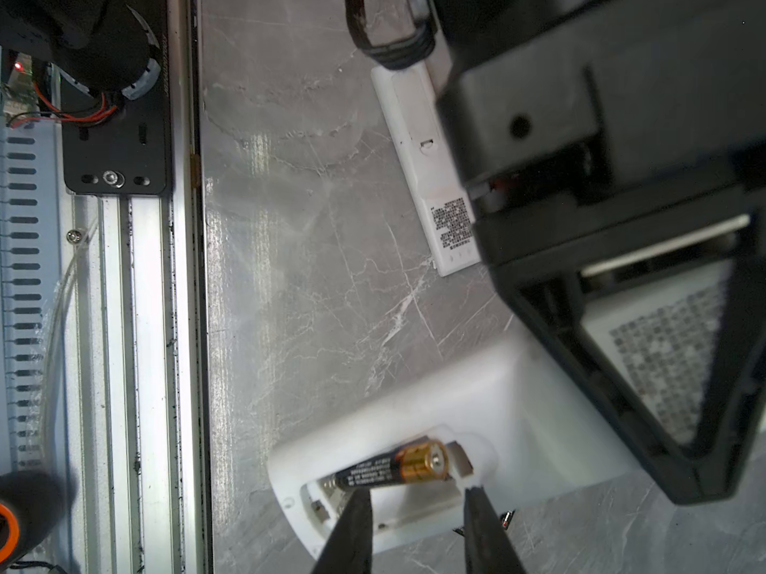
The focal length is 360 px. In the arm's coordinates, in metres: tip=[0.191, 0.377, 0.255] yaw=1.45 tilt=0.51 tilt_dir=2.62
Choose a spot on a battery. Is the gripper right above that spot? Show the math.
Battery: at (413, 464)
Spot straight below the gripper: (412, 484)
Error right in the picture: about 0.000 m
Error up in the picture: about 0.006 m
Picture right, in the arm's axes = (cos(yaw), sin(yaw)) = (cos(1.45), sin(1.45)) = (0.121, 0.993)
Picture up, in the arm's axes = (-sin(yaw), cos(yaw)) = (-0.993, 0.121)
Move = error right * picture right + error up * picture up = 0.000 * (0.121, 0.993) + 0.006 * (-0.993, 0.121) = (-0.006, 0.001) m
Goal = tip + move = (0.191, 0.377) + (-0.006, 0.001) = (0.185, 0.378) m
Distance to move = sqrt((-0.006)^2 + 0.001^2) = 0.006 m
Lined up (within 0.02 m)? 0.006 < 0.02, so yes
